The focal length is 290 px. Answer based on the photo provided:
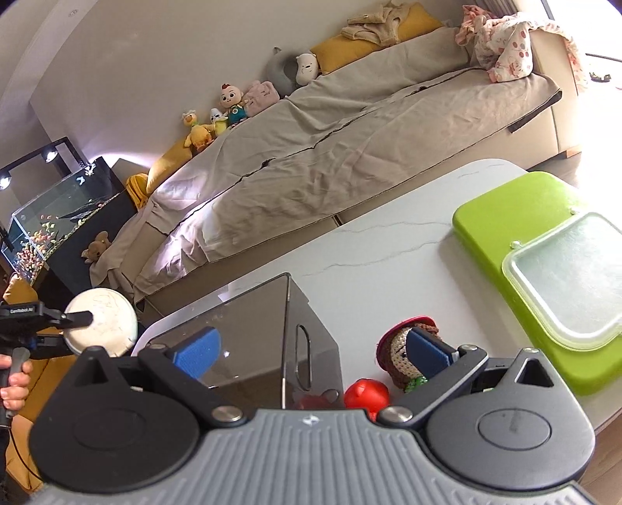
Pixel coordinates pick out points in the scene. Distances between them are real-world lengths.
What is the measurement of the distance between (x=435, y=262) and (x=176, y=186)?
1.677 meters

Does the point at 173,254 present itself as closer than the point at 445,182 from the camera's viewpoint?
No

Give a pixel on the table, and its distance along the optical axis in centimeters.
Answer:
[389,241], 54.1 centimeters

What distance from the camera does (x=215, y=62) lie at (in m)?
1.399

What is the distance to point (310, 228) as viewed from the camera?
112.0cm

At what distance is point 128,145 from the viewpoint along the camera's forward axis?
5.440 feet

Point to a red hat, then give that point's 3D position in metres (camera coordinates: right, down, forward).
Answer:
(390, 333), at (0.086, 0.076, 0.302)

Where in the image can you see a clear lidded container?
(572,272)

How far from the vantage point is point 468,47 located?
3.428 feet

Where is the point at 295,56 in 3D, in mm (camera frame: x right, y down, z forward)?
(-96, -1207, 1369)

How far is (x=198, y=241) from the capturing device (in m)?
1.185

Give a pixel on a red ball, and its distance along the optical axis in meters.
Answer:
[366,394], 0.284 meters

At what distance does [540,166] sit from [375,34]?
1.088m

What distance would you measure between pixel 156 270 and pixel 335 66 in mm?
1416

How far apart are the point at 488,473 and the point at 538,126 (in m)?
1.334

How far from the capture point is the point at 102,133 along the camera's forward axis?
158.1 centimetres

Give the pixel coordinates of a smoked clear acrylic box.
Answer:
(257, 330)

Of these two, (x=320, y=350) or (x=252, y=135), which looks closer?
(x=320, y=350)

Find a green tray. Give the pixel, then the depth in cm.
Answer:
(517, 210), 36.8 cm

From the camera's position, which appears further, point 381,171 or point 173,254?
point 173,254

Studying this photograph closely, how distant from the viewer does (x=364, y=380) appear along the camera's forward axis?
0.305 meters

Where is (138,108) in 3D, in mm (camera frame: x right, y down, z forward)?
(-1193, -1069, 1516)

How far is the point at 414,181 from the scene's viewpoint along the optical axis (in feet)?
3.255
